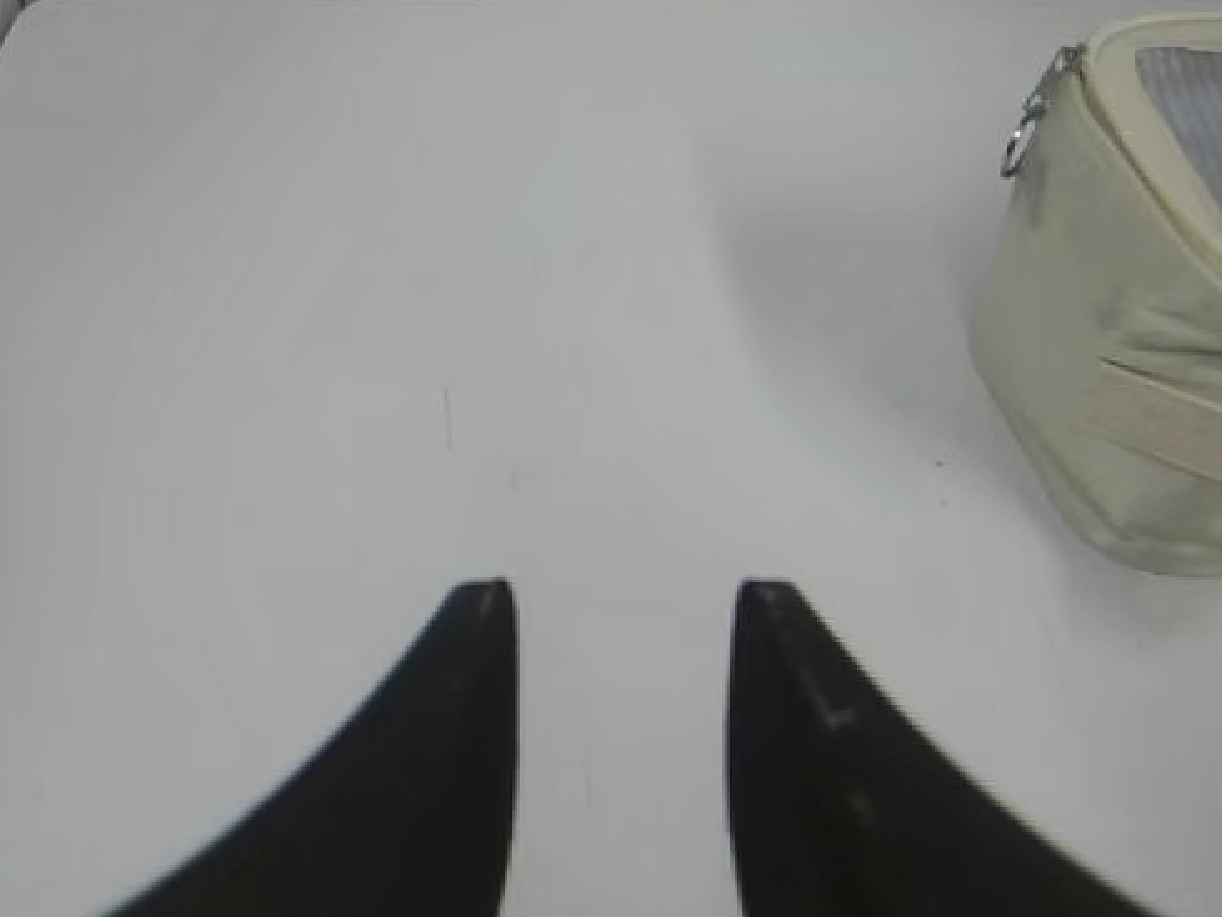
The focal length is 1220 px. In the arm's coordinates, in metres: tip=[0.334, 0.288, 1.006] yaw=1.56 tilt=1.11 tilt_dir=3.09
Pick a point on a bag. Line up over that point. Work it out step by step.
Bag: at (1183, 323)
Spot straight below the gripper: below the image
Offset right in the image ≈ 0.153 m
Offset up in the image ≈ 0.160 m
Image right, in the arm's axes = (cos(yaw), sin(yaw)) = (cos(1.56), sin(1.56)) = (0.011, 1.000)
Image up, in the arm's axes = (-sin(yaw), cos(yaw)) = (-1.000, 0.011)
Move = offset right × image right + offset up × image up = 0.153 × (0.011, 1.000) + 0.160 × (-1.000, 0.011) = (-0.158, 0.155) m
Target = tip + move = (0.334, 0.288) + (-0.158, 0.155) = (0.176, 0.443) m
Distance to move = √((-0.158)² + 0.155²) = 0.221 m
Lined up to begin with (within 0.02 m)? 0.221 ≥ 0.02, so no
